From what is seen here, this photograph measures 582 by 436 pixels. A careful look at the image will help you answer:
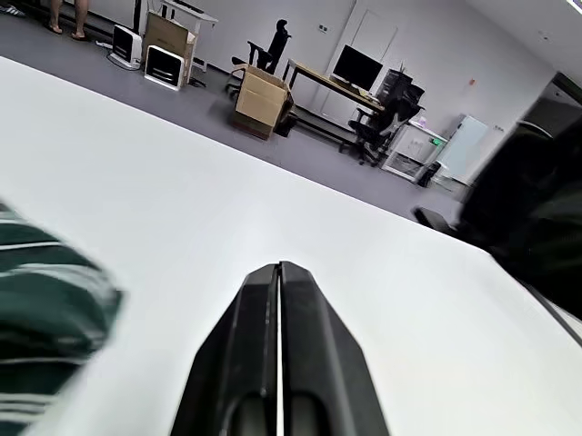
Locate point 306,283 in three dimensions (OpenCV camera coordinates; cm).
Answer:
(0.4, 1.3, 7.4)

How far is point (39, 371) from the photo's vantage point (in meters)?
0.12

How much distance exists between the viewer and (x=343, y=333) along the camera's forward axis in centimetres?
6.3

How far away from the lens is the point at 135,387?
0.13m

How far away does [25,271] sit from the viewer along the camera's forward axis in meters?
0.15

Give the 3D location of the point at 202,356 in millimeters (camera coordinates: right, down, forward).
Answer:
(-20, 28, 63)

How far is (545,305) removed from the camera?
1.699ft

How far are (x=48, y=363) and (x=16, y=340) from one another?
0.02 m

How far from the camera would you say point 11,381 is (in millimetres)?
112

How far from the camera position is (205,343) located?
0.216ft

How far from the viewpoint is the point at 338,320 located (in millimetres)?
66

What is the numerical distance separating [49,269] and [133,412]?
3.73 inches

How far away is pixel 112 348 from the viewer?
139mm

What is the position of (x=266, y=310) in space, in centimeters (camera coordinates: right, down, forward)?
(-0.6, 1.9, 7.0)
